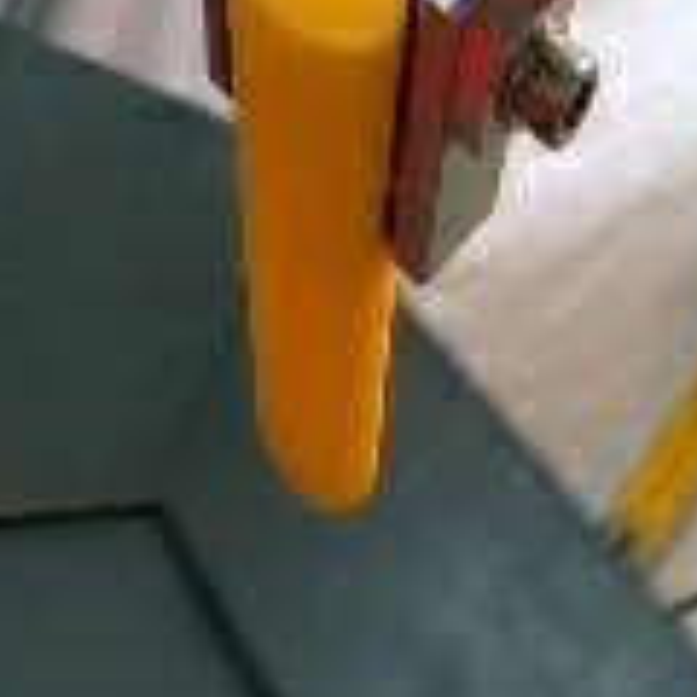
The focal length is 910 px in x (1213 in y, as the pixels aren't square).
Question: closer one? the point at (x=177, y=281) / the point at (x=2, y=601)
Answer: The point at (x=2, y=601) is closer to the camera.

Question: closer one? the point at (x=72, y=543) / the point at (x=293, y=252)
Answer: The point at (x=293, y=252) is closer to the camera.

Question: closer one? the point at (x=345, y=26) / the point at (x=630, y=229)
Answer: The point at (x=345, y=26) is closer to the camera.

Question: Need depth of the point at (x=113, y=351) from the camera.
Answer: I'd say 21.5 inches.

Question: Please determine how far apart the point at (x=113, y=351) and the point at (x=630, y=229) are.
Answer: About 13.8 inches apart.

Question: The point at (x=293, y=252) to the point at (x=72, y=543), how far?
Answer: Roughly 16.2 inches.

